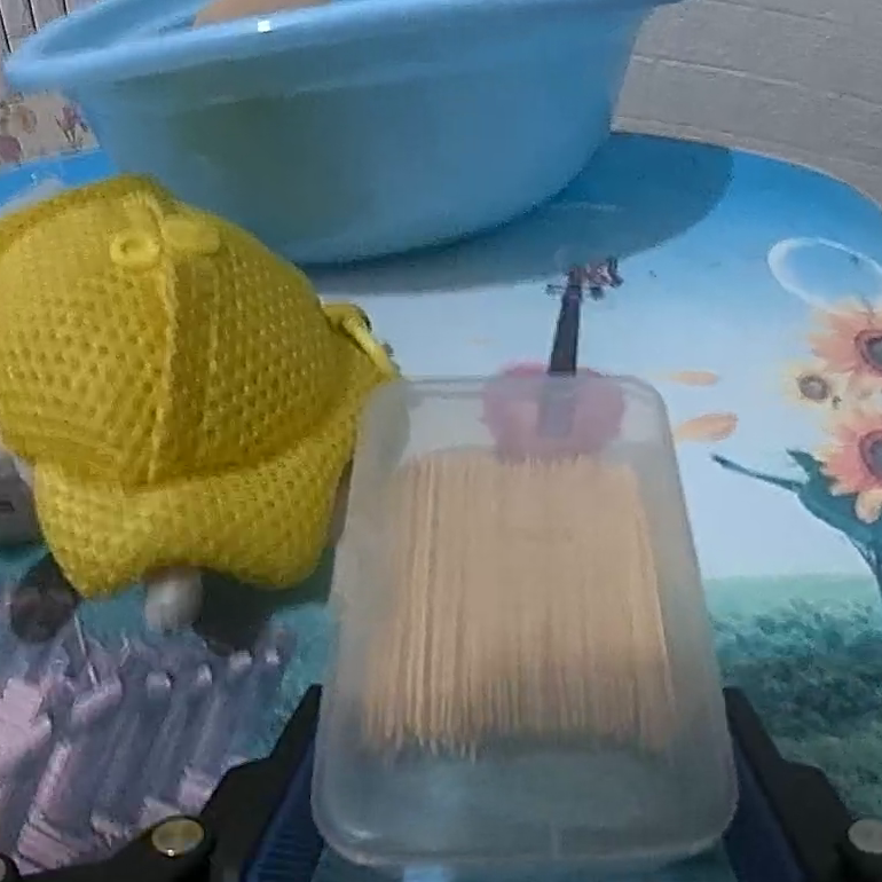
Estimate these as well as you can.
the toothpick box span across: 2.3 in
